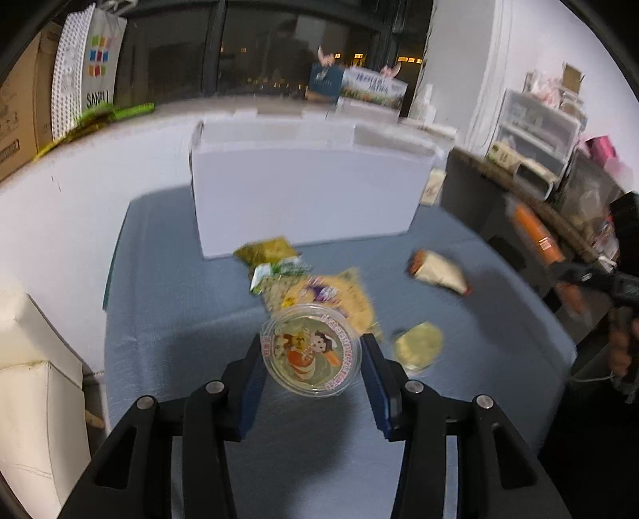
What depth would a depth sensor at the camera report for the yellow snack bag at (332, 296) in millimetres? The depth is 210mm.
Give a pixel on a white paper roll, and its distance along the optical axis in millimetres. There isn't a white paper roll in this view.
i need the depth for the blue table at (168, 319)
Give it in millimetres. 185mm.
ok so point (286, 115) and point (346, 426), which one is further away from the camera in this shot I think point (286, 115).
